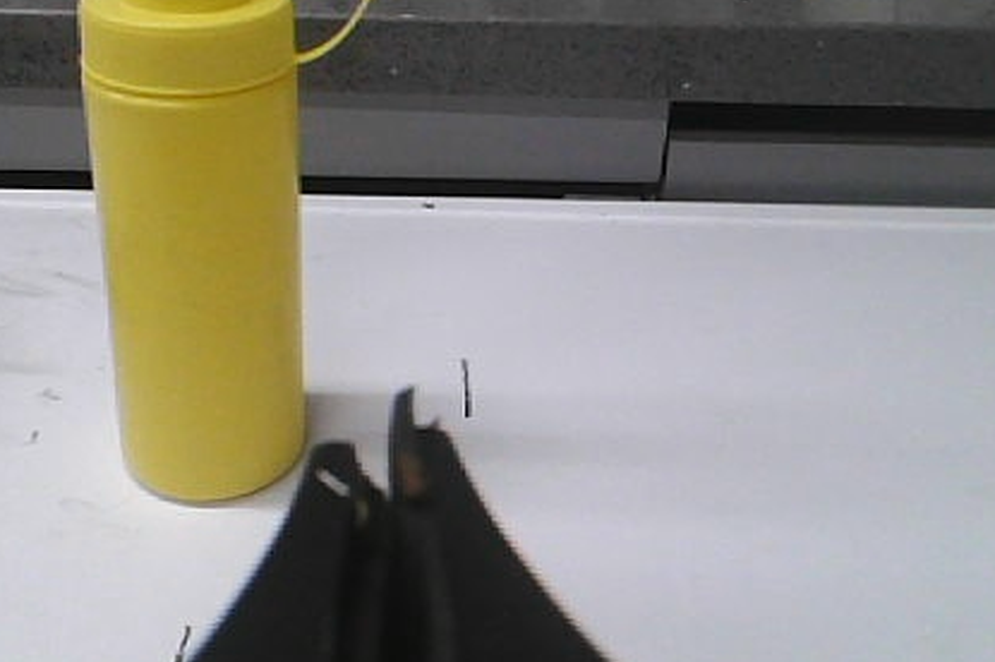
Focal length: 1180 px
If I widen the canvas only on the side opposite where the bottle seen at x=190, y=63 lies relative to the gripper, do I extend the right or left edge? right
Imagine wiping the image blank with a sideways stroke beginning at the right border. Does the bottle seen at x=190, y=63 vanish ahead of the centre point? no
